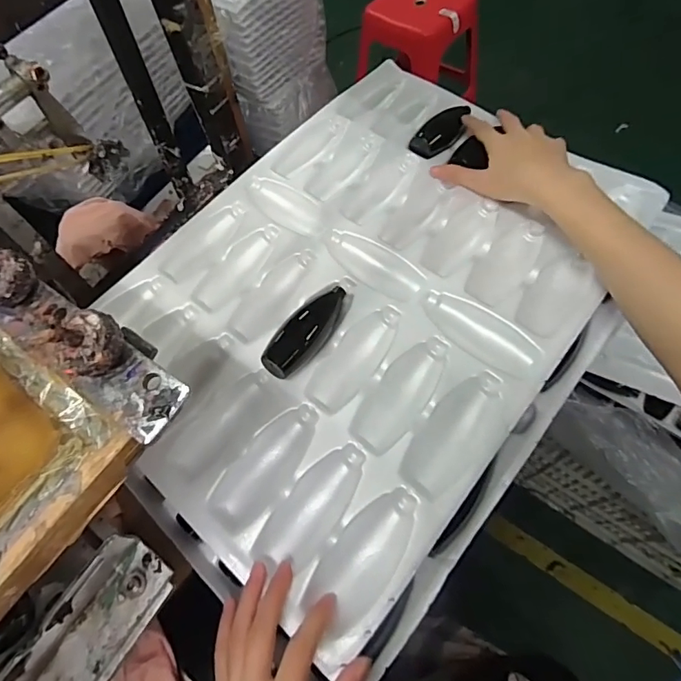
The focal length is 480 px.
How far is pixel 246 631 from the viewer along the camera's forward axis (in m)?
0.343

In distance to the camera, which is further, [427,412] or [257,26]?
[257,26]

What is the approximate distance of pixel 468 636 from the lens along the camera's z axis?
1.970 ft

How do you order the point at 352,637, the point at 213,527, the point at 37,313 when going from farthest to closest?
the point at 213,527 → the point at 352,637 → the point at 37,313

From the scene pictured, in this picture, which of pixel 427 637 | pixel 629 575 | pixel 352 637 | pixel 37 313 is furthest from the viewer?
pixel 629 575

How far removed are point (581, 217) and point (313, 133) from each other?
12.01 inches

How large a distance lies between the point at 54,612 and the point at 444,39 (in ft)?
5.515

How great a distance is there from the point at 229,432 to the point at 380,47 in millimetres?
1584

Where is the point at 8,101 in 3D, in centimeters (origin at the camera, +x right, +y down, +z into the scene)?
(-23.3, -16.8, 30.6)

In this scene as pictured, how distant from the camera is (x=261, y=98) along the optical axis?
1.540 m

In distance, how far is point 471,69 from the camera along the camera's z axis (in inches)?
67.85

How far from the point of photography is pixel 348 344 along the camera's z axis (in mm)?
438

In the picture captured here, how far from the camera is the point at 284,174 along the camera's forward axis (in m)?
0.522

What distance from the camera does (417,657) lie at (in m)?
0.573

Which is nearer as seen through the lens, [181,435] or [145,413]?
[145,413]

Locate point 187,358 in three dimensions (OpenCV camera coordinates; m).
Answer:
(-0.144, 0.015, 0.445)

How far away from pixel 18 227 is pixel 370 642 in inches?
17.22

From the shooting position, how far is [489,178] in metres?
0.477

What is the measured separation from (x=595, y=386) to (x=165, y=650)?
0.774 metres

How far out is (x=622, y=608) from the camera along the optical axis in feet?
4.046

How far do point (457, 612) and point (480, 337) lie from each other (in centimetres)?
78.2

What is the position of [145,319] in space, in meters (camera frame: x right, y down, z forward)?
(-0.190, -0.022, 0.456)
